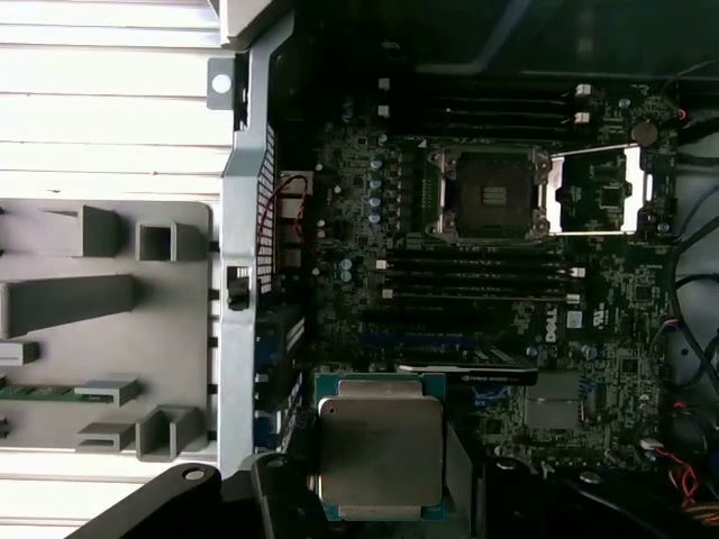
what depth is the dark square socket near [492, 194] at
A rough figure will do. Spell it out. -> Thirty-four centimetres
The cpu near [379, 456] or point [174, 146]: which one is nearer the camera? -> The cpu near [379, 456]
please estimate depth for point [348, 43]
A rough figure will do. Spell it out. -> Thirty centimetres
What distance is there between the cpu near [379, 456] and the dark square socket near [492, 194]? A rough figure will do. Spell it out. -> Twenty-five centimetres
